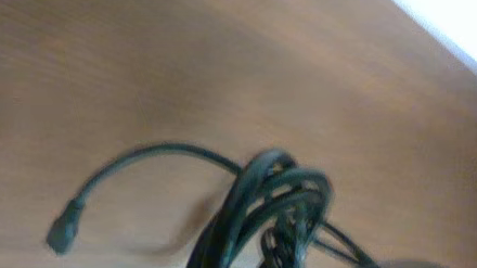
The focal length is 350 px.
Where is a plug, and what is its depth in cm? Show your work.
Position in the image: (63, 232)
Opposite edges: (53, 250), (78, 202)
Size in the image = √((78 − 53)² + (250 − 202)²) = 54 px
True size ≈ 4.2 cm
Depth = focal length × true size / size in the image = 350 × 4.2 / 54 = 27.2 cm
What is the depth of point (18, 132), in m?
0.256
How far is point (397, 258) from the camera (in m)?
0.537
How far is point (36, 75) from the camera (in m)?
0.258
